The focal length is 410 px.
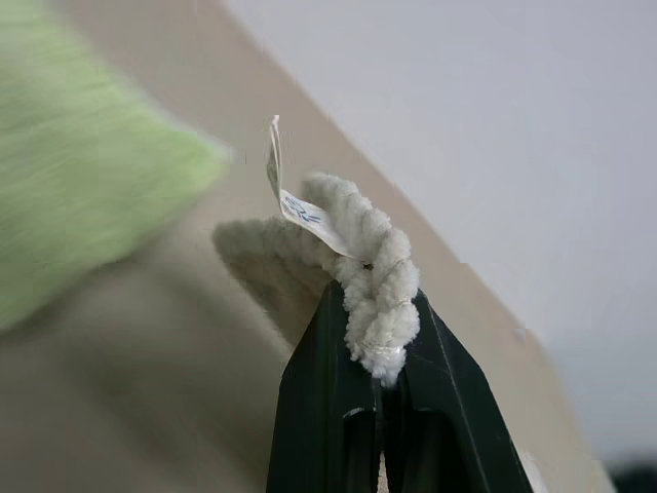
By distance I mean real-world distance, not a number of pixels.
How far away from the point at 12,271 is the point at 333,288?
0.101 metres

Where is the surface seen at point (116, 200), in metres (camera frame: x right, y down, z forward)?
(-0.078, -0.018, 0.148)

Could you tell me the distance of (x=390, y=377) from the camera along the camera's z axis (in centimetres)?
6.3

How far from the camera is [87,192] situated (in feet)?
0.450

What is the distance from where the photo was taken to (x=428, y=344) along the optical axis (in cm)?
6.7

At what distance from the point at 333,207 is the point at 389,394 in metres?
0.051

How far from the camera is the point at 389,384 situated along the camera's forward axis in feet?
0.210

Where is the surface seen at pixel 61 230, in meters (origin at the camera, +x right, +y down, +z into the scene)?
(-0.085, -0.006, 0.127)

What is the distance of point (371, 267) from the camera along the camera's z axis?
0.085 m

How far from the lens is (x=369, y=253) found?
8.7 centimetres

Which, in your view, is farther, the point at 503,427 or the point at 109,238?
the point at 109,238

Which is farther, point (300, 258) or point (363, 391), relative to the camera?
point (300, 258)

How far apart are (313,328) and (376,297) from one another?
12mm

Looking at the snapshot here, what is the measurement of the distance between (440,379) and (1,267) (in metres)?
0.123

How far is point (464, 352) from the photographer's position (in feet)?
0.222

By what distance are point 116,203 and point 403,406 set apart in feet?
0.430

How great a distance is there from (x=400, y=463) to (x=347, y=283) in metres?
0.032

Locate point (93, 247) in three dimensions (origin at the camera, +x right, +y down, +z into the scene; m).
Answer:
(-0.080, -0.001, 0.138)

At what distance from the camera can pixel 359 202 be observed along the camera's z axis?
9.8cm

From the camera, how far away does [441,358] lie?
0.065 m

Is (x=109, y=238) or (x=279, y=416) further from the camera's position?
(x=109, y=238)
